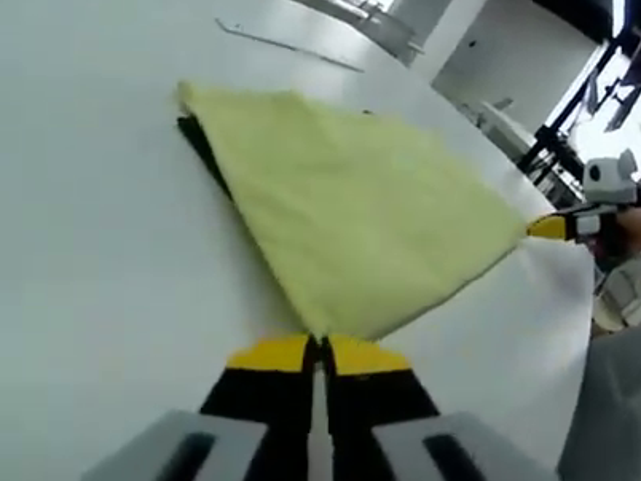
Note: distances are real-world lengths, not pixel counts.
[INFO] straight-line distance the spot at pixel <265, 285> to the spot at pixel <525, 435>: 19.4 centimeters
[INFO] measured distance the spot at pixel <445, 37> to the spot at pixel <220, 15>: 450.5 centimeters
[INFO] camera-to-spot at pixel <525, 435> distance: 16.4 centimeters
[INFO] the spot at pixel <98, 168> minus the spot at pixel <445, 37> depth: -360.9 centimeters
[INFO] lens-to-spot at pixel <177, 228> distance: 14.8 centimeters
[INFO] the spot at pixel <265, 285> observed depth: 15.4 centimeters
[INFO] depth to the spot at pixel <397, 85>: 63.2 centimeters
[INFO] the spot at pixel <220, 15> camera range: 41.1 centimeters
